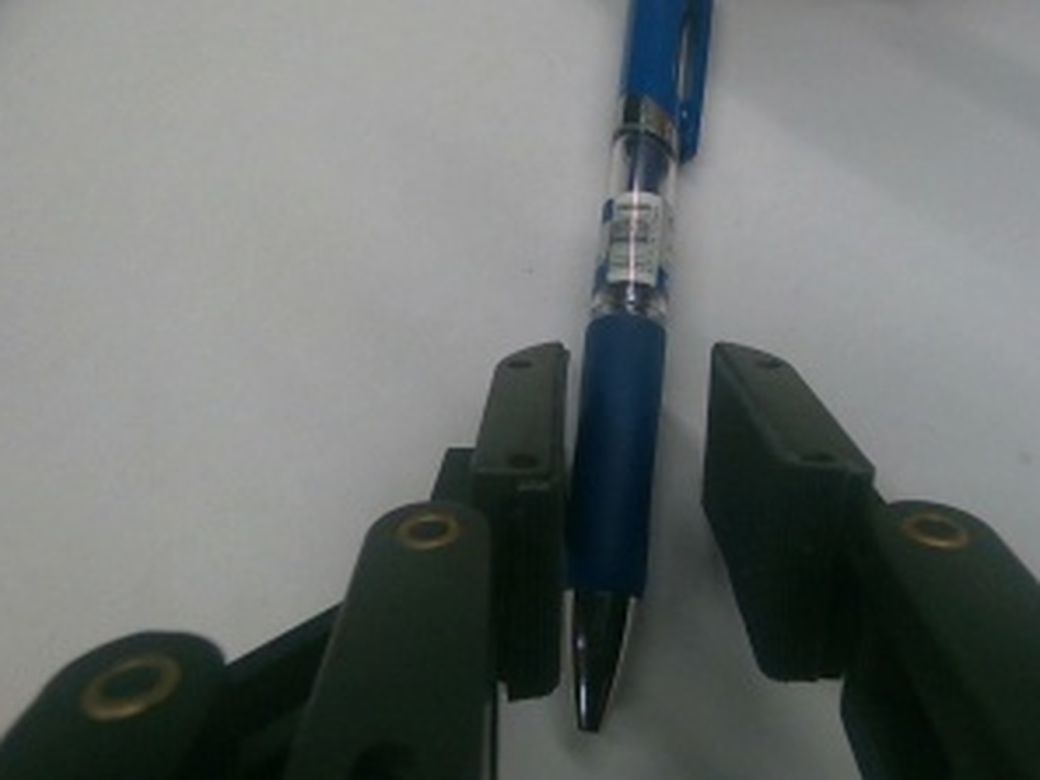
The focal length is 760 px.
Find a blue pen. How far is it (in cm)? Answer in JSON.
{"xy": [656, 134], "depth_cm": 12.7}
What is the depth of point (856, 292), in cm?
12.3
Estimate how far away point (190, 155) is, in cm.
13.6
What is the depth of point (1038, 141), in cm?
13.6
